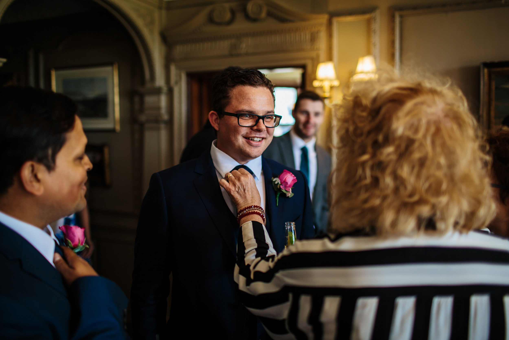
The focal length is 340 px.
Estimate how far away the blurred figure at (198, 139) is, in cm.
245.5
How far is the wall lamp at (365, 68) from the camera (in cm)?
356.8
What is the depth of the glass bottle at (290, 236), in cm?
134.4
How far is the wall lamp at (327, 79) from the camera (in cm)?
370.1
